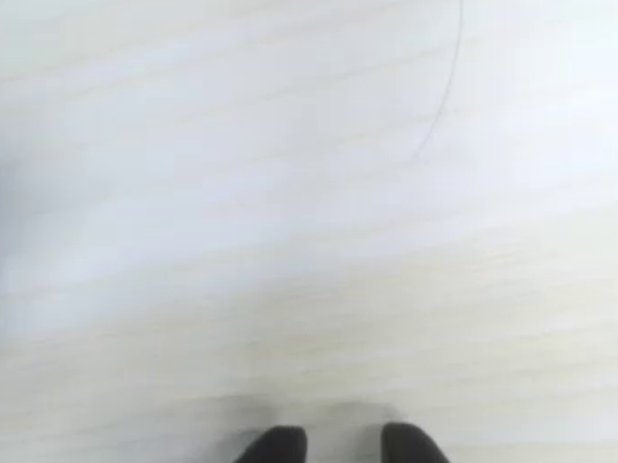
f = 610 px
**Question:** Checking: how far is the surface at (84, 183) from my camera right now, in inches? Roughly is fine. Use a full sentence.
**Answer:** In camera coordinates, the surface at (84, 183) has a depth of 4 inches.

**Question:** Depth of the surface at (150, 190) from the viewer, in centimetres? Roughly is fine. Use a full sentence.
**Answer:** From where the picture was taken, the surface at (150, 190) is about 11 centimetres away.

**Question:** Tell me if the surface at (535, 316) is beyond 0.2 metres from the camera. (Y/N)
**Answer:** N

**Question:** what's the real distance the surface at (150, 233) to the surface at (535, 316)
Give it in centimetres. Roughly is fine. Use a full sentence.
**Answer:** The Euclidean distance from the surface at (150, 233) to the surface at (535, 316) measures 7 centimetres.

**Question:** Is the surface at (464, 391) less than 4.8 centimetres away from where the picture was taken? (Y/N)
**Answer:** N

